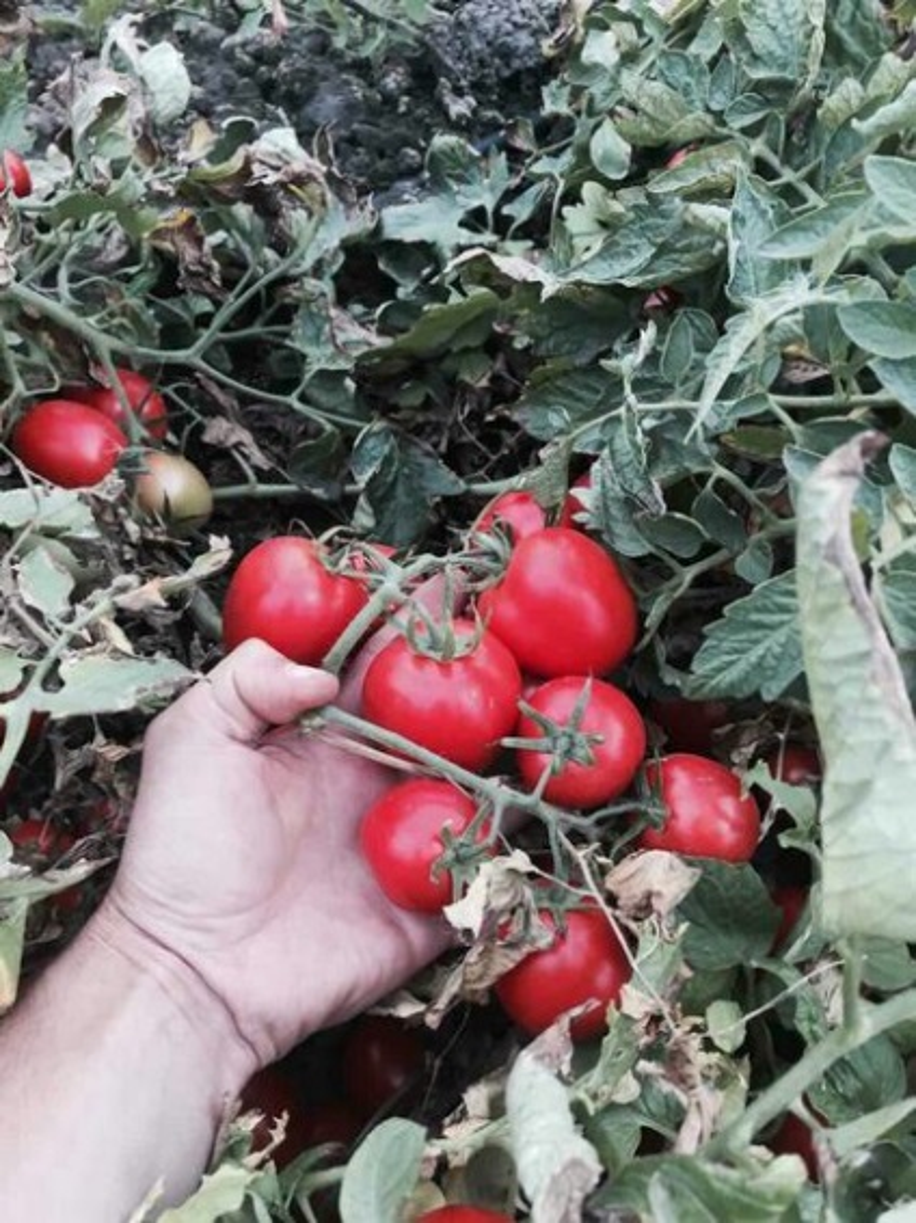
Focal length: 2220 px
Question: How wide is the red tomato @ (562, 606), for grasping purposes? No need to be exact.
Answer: Best guess: 4 cm.

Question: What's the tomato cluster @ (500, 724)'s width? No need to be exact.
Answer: 10 cm or so.

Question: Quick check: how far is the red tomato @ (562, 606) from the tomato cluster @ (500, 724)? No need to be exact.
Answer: That's roughly 4 cm.

